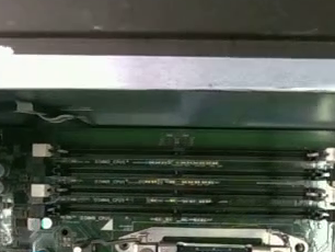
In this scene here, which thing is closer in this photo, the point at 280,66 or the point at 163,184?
the point at 280,66

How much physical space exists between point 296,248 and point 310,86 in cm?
16.5

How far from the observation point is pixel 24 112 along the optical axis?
7.87 inches

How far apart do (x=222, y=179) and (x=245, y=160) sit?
1.6cm

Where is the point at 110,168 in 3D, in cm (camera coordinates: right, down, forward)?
(-3.0, 2.3, 23.0)

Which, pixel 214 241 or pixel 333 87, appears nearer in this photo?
pixel 333 87

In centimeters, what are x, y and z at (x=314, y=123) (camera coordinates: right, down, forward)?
(7.4, -0.1, 22.0)

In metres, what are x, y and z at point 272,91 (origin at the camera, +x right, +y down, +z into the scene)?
(0.020, -0.007, 0.086)

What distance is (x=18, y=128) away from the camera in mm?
234

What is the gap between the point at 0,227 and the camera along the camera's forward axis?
228mm

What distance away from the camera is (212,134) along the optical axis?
0.233 metres

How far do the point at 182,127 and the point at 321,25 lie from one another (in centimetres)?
14.3

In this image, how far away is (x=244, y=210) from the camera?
0.748 feet

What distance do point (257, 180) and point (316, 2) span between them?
15.4 centimetres

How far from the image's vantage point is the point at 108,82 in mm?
86

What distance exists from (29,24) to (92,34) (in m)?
0.012

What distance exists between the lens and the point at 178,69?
3.38 inches

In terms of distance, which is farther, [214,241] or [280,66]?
[214,241]

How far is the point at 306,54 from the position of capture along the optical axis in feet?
0.282

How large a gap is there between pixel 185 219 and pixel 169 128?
49mm

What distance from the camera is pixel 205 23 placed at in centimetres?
8.6
